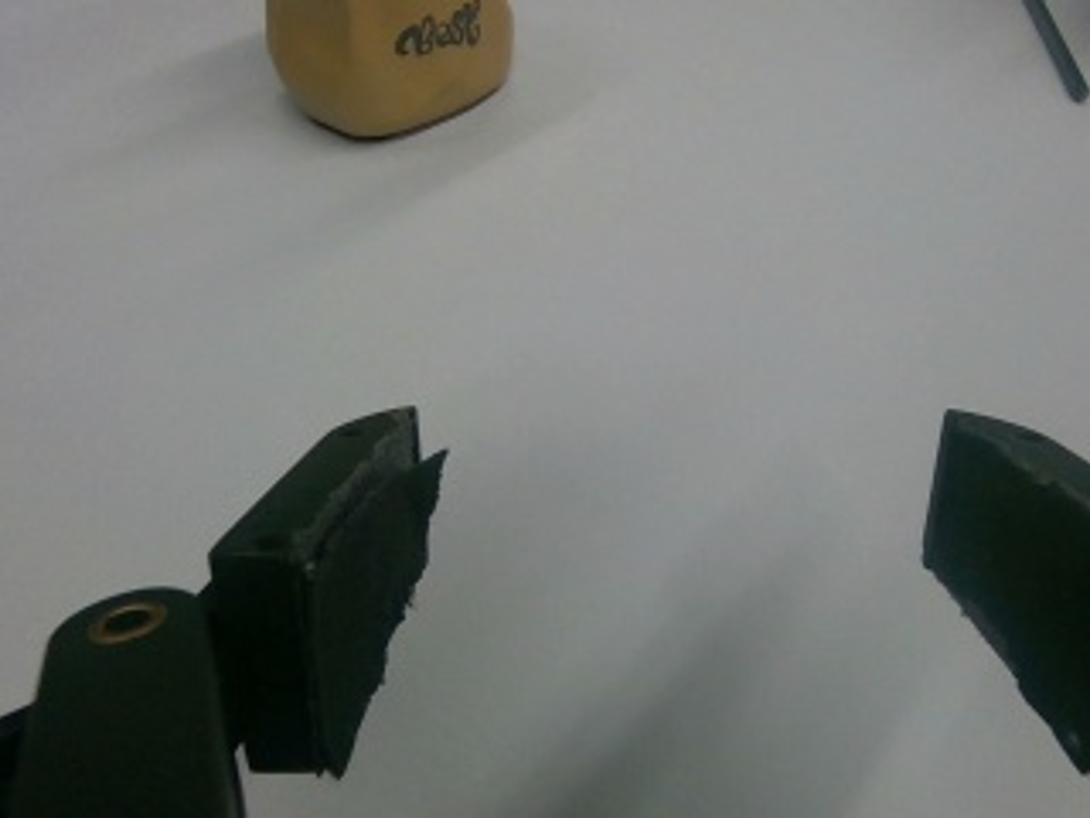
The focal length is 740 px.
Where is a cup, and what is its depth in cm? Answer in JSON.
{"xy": [390, 59], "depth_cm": 23.1}
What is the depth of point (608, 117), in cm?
27.2
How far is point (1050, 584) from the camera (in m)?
0.08
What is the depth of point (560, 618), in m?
0.15
